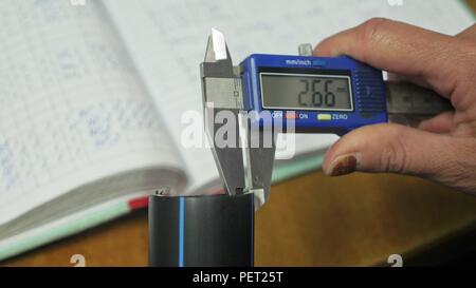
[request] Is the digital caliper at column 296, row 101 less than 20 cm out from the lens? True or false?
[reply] False.
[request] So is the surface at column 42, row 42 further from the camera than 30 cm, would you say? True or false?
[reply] True.
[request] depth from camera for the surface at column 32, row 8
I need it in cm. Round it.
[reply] About 41 cm.
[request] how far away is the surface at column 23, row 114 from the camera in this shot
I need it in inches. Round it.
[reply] About 15 in.
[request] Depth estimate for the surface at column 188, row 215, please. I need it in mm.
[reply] About 304 mm.
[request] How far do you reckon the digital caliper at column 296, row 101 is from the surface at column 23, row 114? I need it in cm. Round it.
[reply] About 14 cm.
